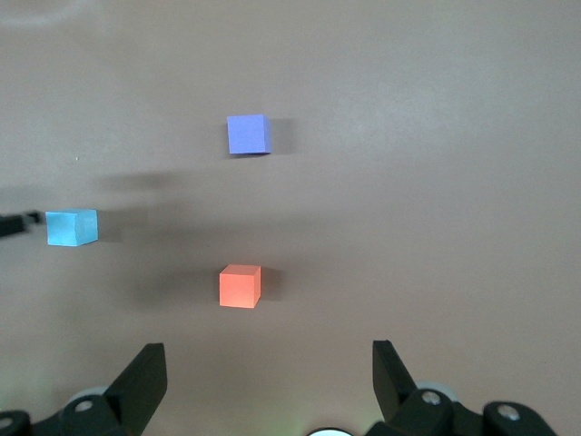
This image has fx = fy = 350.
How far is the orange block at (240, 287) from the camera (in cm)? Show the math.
Actual size: about 7.5 cm
Endpoints: (240, 265), (240, 307)
Size in the image = 307 - 265 = 42 px
Distance = focal length * actual size / size in the image = 350 * 7.5 / 42 = 62.5 cm
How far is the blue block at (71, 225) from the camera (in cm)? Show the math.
Actual size: about 6.7 cm
Endpoints: (71, 209), (71, 245)
Size in the image = 245 - 209 = 36 px
Distance = focal length * actual size / size in the image = 350 * 6.7 / 36 = 65.1 cm
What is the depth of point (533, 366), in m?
0.64
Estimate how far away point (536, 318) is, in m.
0.62
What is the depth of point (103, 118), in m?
0.66
